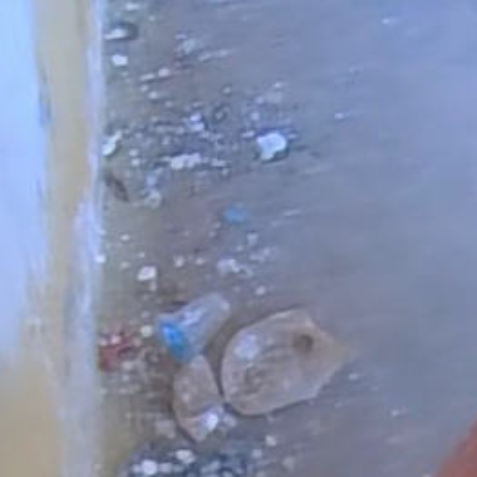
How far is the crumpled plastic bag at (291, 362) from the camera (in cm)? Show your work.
Endpoints: (220, 391), (345, 348)
Actual size ≈ 17.0 cm
Size in pixels = √((345 − 220)² + (391 − 348)²) = 132 px
Focal length ≈ 1060 px
Distance = focal length × actual size / size in pixels = 1060 × 17.0 / 132 = 136.5 cm
